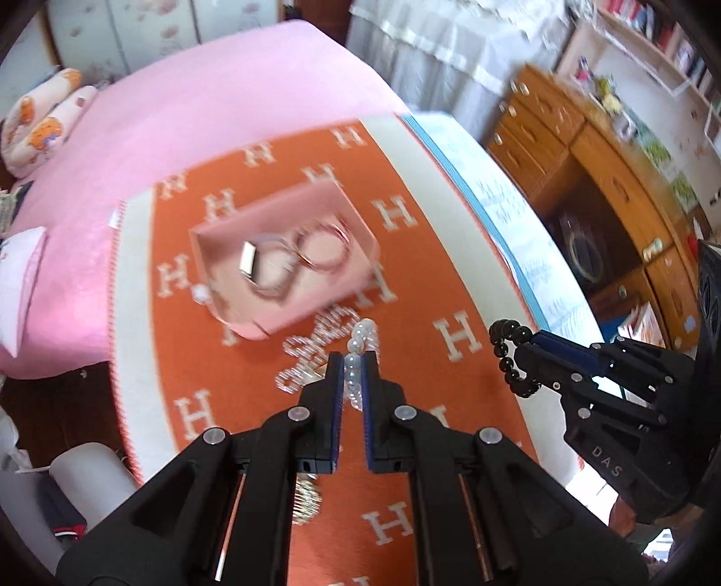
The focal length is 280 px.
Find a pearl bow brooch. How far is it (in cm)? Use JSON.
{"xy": [310, 355], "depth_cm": 26.7}
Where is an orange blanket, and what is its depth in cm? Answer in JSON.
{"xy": [451, 280], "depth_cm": 31.3}
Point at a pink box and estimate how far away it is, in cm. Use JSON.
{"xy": [315, 297], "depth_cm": 25.6}
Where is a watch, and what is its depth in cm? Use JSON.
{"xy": [247, 260], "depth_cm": 28.1}
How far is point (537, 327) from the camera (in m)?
0.294
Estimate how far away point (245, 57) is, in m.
0.857
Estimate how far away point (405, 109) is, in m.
0.669
